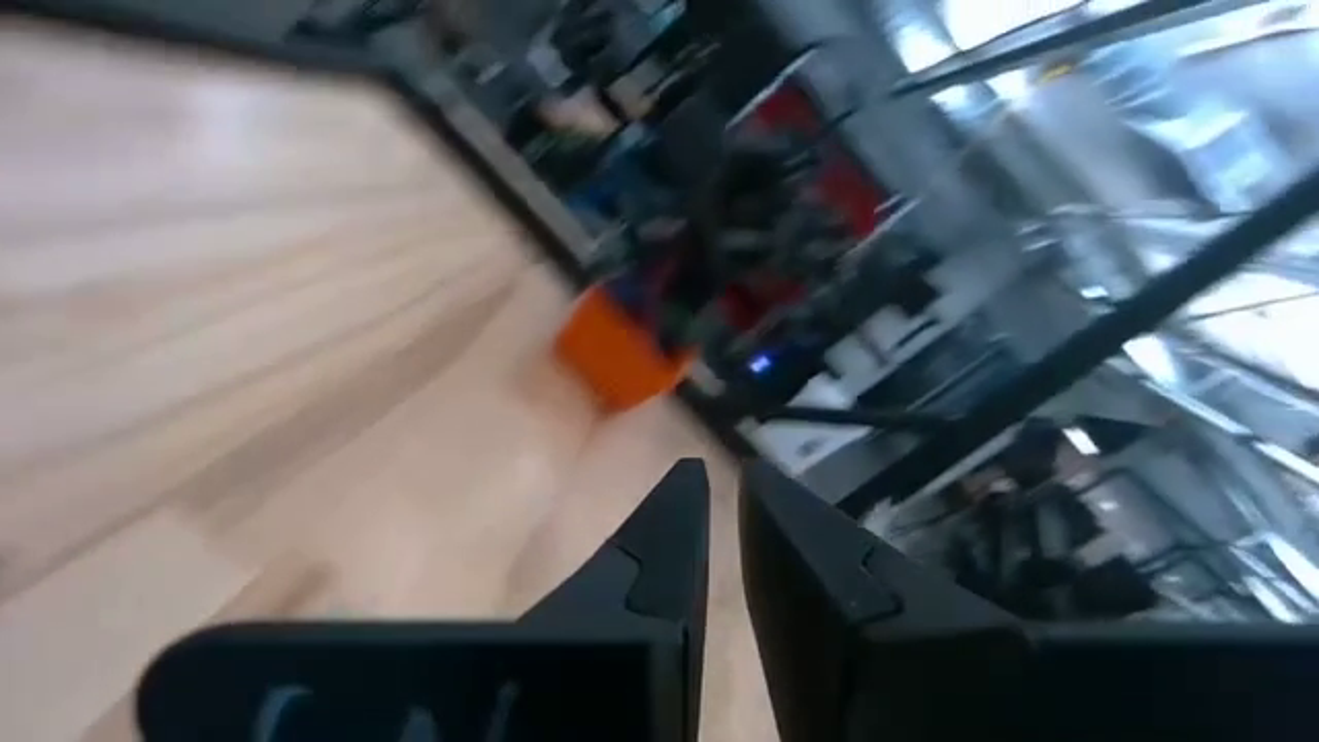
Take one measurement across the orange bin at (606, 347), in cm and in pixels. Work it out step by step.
Physical span ≈ 10.7 cm
Edge pixels: (568, 323), (669, 390)
Span in pixels = √((669 − 568)² + (390 − 323)²) = 121 px
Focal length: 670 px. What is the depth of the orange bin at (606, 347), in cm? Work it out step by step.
Depth = focal length × physical span ÷ span in pixels = 670 × 10.7 ÷ 121 = 59.2 cm
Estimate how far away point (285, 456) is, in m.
0.299
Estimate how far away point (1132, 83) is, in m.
3.299
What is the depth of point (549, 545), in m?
0.411
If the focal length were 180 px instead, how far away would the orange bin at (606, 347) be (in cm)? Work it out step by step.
Depth = focal length × physical span ÷ span in pixels = 180 × 10.7 ÷ 121 = 15.9 cm
